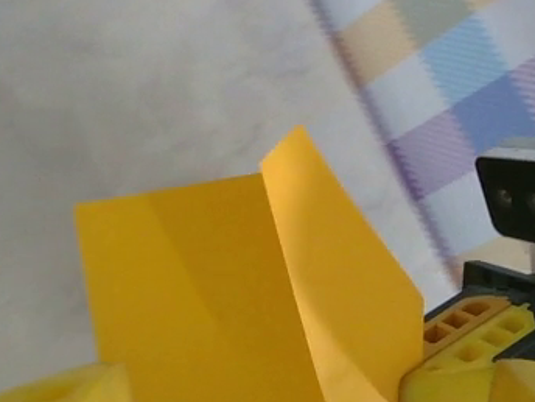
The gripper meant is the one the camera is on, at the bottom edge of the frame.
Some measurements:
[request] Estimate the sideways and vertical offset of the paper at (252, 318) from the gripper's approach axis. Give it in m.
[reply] left by 0.017 metres, down by 0.062 metres
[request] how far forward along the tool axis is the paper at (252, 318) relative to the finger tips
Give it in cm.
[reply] about 9.2 centimetres
